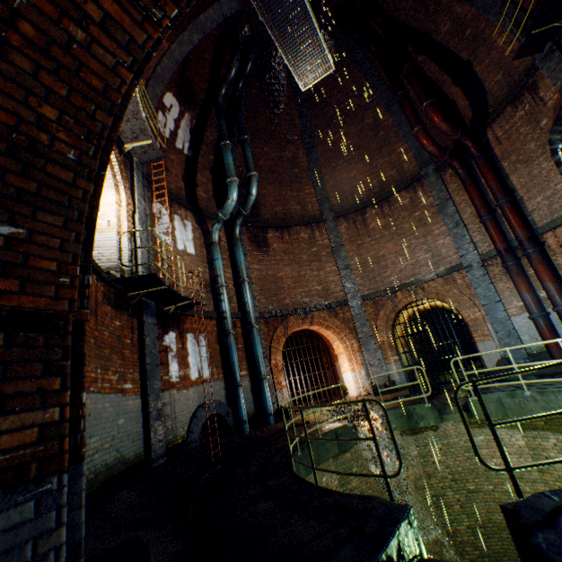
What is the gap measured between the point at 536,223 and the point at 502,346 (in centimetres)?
485

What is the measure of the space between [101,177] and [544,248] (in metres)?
13.7

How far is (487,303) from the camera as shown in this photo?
11.9 m

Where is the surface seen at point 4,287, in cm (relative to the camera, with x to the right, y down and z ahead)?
(-170, 4, 176)

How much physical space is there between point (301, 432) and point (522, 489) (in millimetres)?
6654

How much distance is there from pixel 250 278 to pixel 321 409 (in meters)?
8.13

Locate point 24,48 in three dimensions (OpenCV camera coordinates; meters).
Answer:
(-1.47, -1.33, 1.64)

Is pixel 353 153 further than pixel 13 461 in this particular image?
Yes

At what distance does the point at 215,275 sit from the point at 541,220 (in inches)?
493

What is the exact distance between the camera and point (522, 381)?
834 centimetres

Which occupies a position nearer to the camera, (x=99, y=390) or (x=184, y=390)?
(x=99, y=390)

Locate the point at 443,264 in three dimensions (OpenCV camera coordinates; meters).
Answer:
(7.58, -0.77, 13.40)

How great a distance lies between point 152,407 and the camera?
7.36 metres

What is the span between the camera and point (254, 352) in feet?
39.4

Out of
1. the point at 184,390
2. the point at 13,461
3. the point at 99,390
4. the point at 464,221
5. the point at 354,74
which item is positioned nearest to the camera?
the point at 13,461

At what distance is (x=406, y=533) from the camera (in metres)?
3.31

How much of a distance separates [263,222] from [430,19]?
37.0ft

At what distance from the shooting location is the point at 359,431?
32.8ft

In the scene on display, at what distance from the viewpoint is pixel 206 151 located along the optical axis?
14.4 metres

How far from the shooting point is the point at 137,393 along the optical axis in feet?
23.7

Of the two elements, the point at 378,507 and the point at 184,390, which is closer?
the point at 378,507

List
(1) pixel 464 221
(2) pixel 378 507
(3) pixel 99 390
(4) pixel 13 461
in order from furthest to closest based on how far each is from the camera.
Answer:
(1) pixel 464 221, (3) pixel 99 390, (2) pixel 378 507, (4) pixel 13 461

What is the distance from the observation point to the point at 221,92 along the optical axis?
1333 cm
